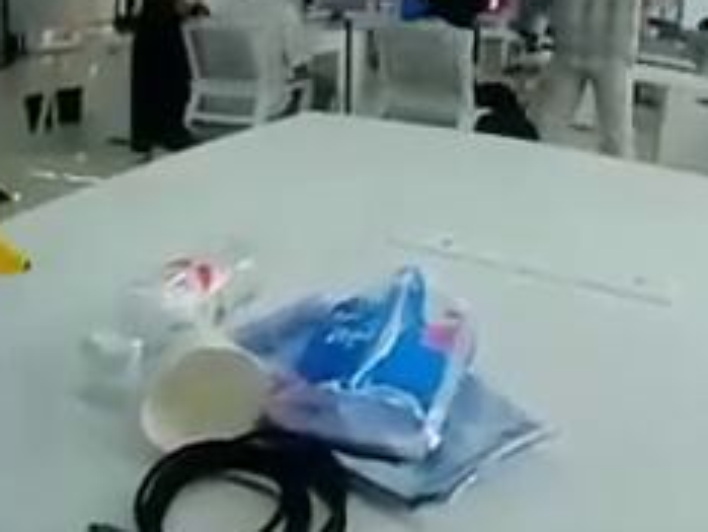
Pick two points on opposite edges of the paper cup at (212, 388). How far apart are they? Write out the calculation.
Real size ≈ 7.4 cm
Edge pixels: (140, 404), (264, 377)
Apparent size = sqrt((264 - 140)^2 + (404 - 377)^2) = 127 px
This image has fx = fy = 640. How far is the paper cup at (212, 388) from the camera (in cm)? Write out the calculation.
Distance = focal length * real size / apparent size = 640 * 7.4 / 127 = 37.3 cm
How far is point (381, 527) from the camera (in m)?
0.311
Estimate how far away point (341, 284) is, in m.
0.573
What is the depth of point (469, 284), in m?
0.582
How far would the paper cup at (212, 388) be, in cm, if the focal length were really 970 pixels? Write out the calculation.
Distance = focal length * real size / apparent size = 970 * 7.4 / 127 = 56.5 cm
